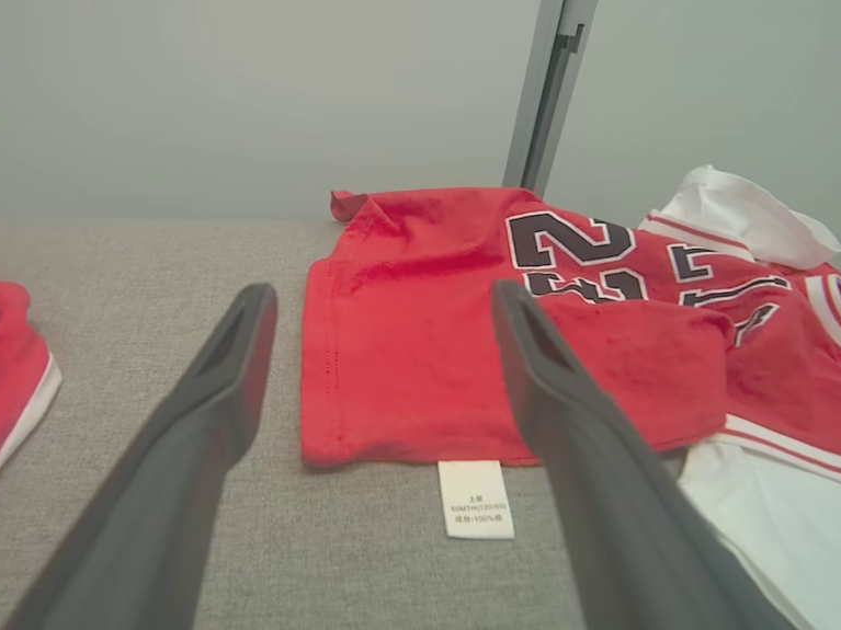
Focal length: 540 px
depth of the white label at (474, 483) About 8.4 in.
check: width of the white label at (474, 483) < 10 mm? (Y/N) N.
